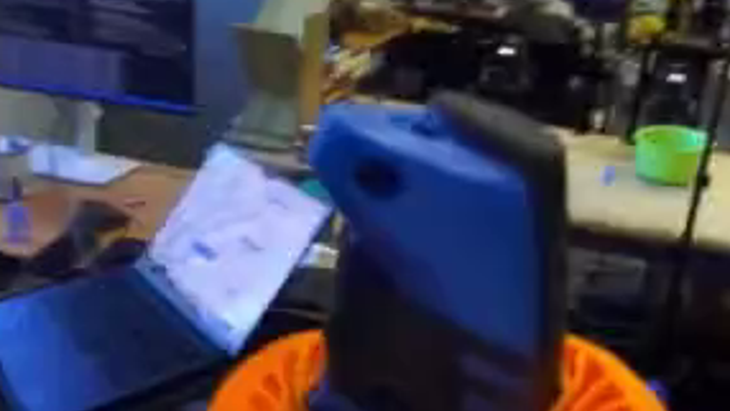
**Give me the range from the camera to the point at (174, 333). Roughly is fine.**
about 115 cm

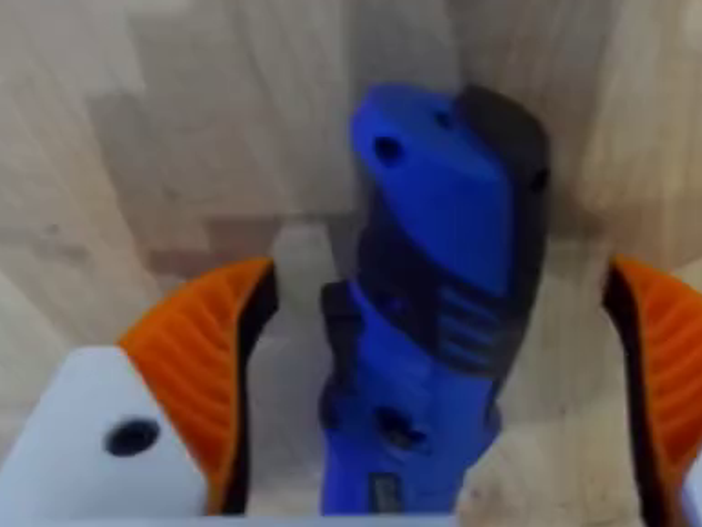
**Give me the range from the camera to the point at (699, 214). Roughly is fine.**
about 17 cm

